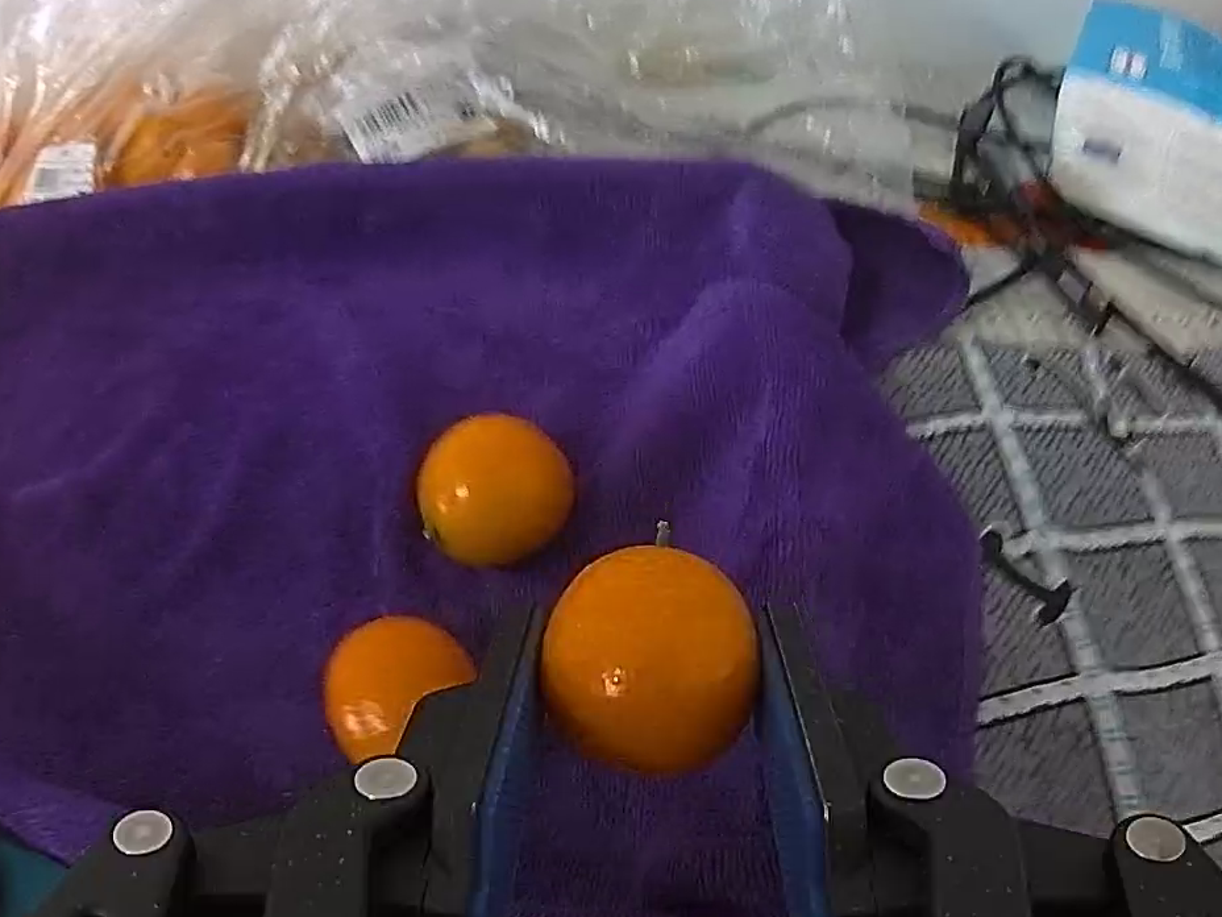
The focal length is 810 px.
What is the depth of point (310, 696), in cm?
15.9
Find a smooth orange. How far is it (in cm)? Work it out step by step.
Position in the image: (651, 642)
Edges: (541, 659), (757, 659)
Apparent size = 757 - 541 = 216 px
Actual size ~ 2.8 cm
Distance from the camera = focal length * actual size / apparent size = 810 * 2.8 / 216 = 10.5 cm
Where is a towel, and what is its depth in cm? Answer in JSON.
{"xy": [183, 398], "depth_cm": 21.8}
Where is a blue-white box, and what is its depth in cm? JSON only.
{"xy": [1163, 131], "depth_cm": 24.1}
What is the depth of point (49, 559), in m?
0.180
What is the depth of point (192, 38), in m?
0.294
